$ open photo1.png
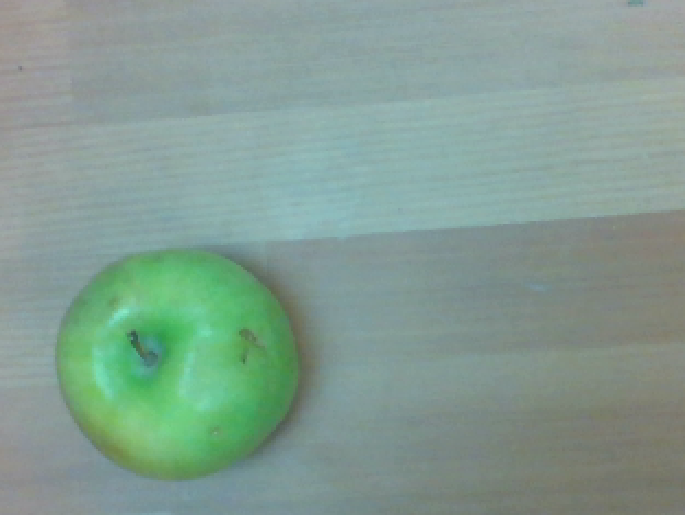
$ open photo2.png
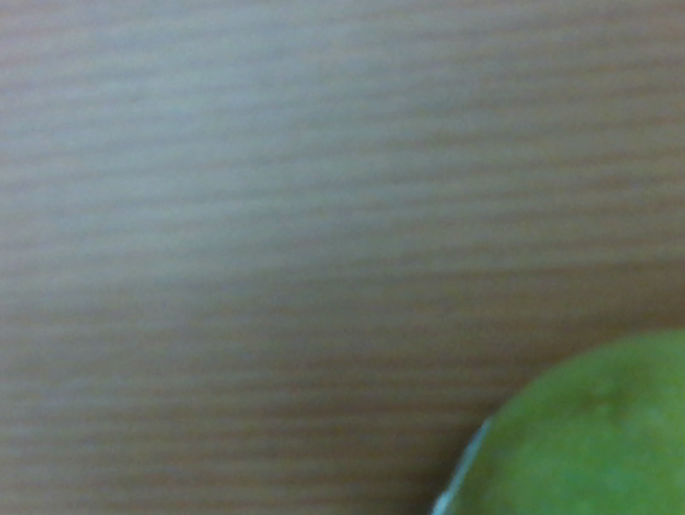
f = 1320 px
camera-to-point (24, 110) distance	18.4 cm.
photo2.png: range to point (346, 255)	18.0 cm.
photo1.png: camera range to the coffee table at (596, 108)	44.0 cm.
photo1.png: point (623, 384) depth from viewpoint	43.5 cm.
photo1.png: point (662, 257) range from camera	43.7 cm.
